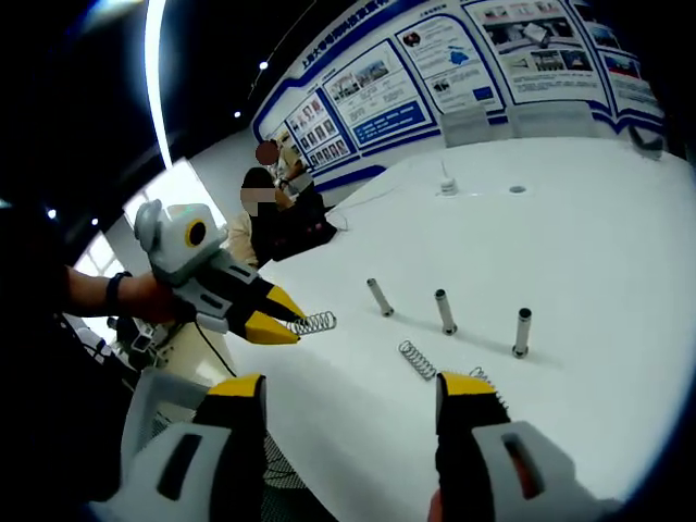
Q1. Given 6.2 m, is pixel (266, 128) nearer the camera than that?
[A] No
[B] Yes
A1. B

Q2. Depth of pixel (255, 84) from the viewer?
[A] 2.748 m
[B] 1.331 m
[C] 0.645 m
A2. A

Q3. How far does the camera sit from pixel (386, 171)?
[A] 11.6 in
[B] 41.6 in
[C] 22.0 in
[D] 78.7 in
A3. B

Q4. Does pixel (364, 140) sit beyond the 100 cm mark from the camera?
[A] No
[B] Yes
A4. B

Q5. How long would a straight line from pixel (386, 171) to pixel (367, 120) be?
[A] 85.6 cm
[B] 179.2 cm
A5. B

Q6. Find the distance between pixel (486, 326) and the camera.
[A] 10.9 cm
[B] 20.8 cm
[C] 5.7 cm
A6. B

